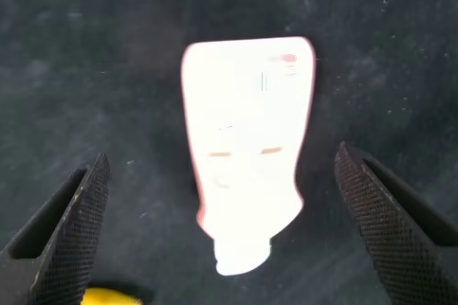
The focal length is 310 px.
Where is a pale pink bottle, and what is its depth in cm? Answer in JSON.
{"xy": [247, 151], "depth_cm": 13.0}
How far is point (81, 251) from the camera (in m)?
0.09
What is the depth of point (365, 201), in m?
0.10
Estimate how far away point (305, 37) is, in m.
0.14
